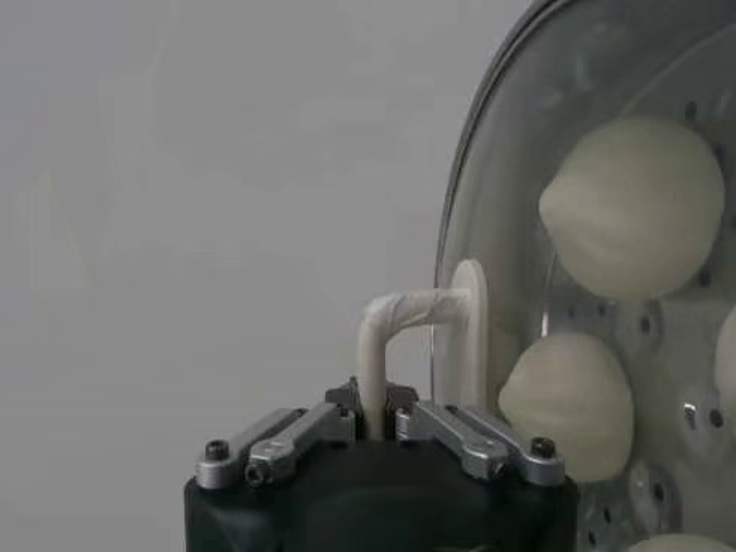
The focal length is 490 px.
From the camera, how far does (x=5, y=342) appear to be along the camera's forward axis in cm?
42.8

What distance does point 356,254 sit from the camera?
1.560 ft

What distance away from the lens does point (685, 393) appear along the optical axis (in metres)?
0.21

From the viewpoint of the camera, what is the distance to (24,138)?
1.406ft

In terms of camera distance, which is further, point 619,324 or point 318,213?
point 318,213

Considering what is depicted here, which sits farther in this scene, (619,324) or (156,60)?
(156,60)

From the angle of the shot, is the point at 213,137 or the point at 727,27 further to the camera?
the point at 213,137

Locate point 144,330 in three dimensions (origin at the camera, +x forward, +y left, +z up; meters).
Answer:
(0.447, 0.208, -0.051)

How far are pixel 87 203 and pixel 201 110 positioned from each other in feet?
0.45

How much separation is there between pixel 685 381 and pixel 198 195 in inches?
15.60

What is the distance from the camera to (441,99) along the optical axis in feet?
1.59

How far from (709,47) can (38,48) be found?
50.6 cm

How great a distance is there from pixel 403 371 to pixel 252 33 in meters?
0.35

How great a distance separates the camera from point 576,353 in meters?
0.25

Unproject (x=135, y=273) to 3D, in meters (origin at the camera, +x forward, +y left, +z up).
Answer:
(0.445, 0.216, 0.002)

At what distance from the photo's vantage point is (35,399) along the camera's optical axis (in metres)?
0.43

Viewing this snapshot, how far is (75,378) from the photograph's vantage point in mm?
438

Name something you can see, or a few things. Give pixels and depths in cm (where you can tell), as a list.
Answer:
- clear glass lid (606,60)
- baozi (570,420): 23.4 cm
